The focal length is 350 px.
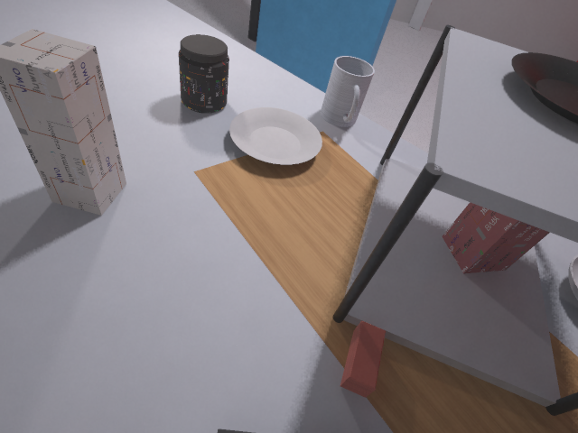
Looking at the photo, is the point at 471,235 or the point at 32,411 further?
the point at 471,235

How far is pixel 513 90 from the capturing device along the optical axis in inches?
15.01

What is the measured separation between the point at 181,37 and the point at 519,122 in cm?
80.3

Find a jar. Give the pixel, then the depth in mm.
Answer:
(203, 73), 611 mm

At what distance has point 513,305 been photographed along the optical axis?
484mm

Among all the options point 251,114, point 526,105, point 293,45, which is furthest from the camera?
point 293,45

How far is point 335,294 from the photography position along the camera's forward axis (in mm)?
463

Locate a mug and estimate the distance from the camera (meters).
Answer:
[346,90], 0.672 meters

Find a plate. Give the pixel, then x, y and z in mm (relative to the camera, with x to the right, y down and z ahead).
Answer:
(275, 135), at (-25, -153, 663)

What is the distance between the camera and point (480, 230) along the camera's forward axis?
47.2 centimetres

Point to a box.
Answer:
(63, 117)

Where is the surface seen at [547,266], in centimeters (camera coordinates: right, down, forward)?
(42.0, 8.1, 57.0)

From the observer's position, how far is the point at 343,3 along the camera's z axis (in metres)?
1.66

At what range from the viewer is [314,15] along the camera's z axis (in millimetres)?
1785

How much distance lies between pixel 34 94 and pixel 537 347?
25.47 inches

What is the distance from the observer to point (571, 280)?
1.700 ft

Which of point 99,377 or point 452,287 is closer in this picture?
point 99,377

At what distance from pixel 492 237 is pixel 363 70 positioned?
1.395 ft

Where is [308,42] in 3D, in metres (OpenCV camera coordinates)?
(0.104, -0.934, 1.886)

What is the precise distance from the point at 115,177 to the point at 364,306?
377 mm

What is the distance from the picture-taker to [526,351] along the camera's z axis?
0.44m
